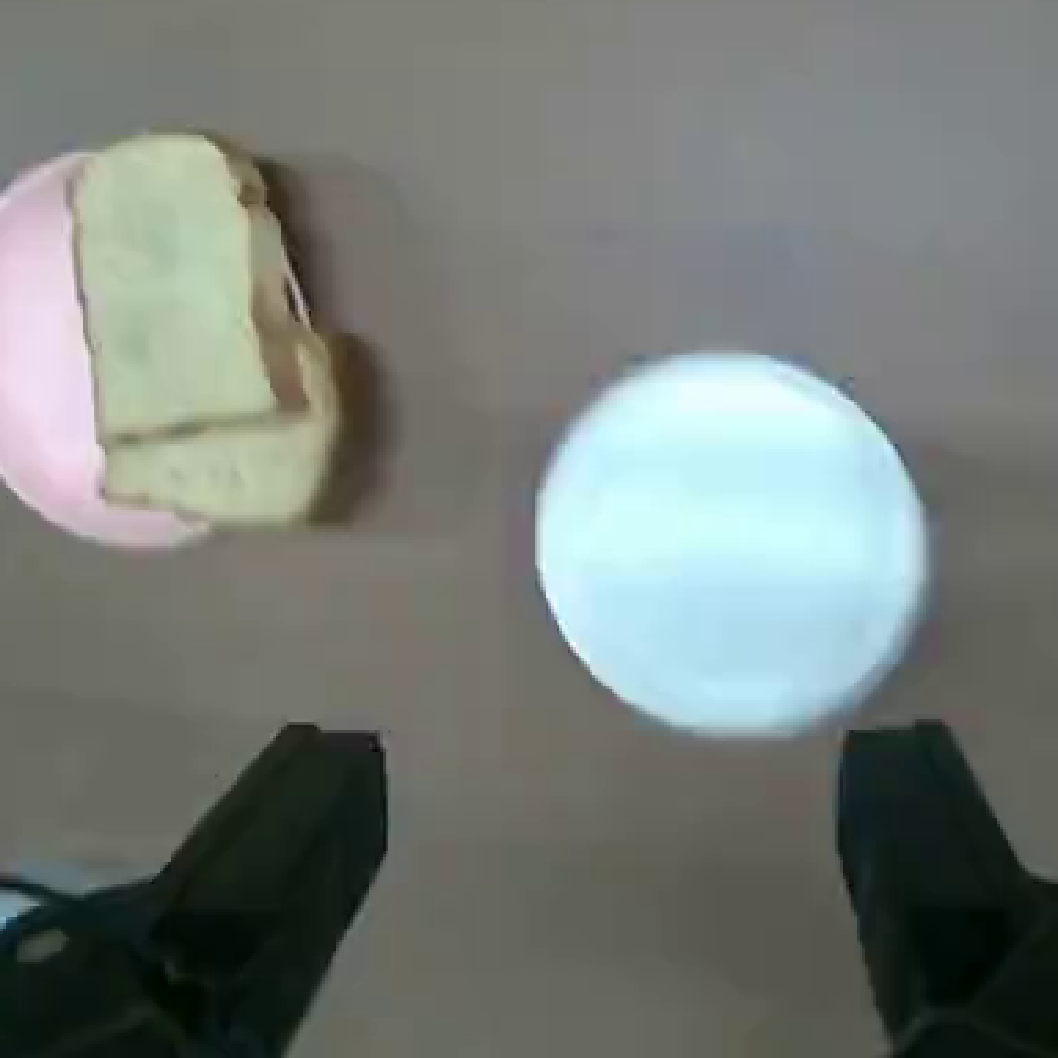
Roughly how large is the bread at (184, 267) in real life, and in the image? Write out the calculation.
Real size ≈ 13.7 cm
Edges: (167, 135), (206, 425)
Size in pixels = √((206 − 167)² + (425 − 135)²) = 293 px
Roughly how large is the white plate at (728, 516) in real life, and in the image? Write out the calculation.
Real size ≈ 18.7 cm
Edges: (538, 544), (924, 544)
Size in pixels = 924 − 538 = 386 px
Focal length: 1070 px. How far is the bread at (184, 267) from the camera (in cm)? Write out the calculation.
Distance from the camera = focal length × real size ÷ size in pixels = 1070 × 13.7 ÷ 293 = 50.0 cm
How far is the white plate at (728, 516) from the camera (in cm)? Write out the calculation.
Distance from the camera = focal length × real size ÷ size in pixels = 1070 × 18.7 ÷ 386 = 51.8 cm
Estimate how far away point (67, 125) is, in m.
0.552
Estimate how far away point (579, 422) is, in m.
0.535
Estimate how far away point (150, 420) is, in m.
0.515
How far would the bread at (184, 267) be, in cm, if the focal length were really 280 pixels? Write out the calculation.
Distance from the camera = focal length × real size ÷ size in pixels = 280 × 13.7 ÷ 293 = 13.1 cm
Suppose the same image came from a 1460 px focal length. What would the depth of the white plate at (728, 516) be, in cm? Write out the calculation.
Distance from the camera = focal length × real size ÷ size in pixels = 1460 × 18.7 ÷ 386 = 70.7 cm
